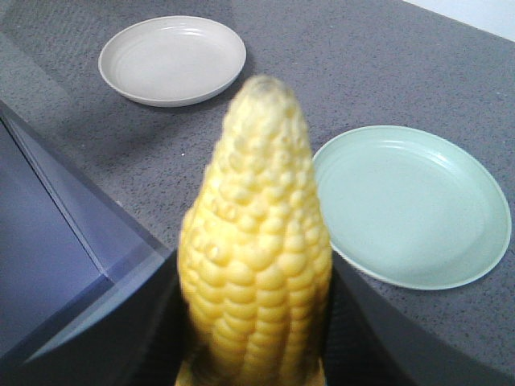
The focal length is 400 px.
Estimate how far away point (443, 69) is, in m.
0.566
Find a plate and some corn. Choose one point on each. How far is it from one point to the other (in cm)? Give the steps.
Plate: pixel (415, 212), depth ≈ 40.5 cm
Corn: pixel (254, 247), depth ≈ 8.5 cm
Gap across the image ≈ 16.3 cm
Depth gap = 40.5 - 8.5 = 32.0 cm
Distance = √(gap across the image² + depth gap²) = √(16.3² + 32.0²) = 35.9 cm
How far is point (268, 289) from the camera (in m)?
0.086
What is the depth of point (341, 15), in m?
0.659
